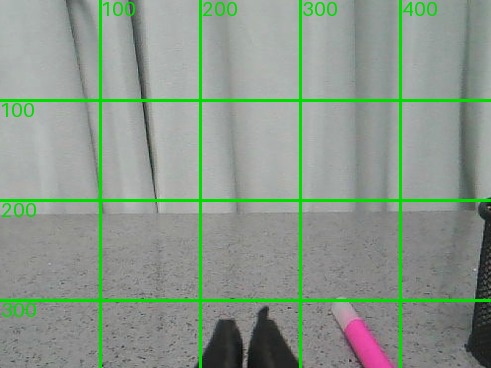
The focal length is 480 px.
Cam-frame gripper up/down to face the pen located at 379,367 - down
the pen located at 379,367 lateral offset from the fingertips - right by 0.080 metres
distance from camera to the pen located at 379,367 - 0.284 metres
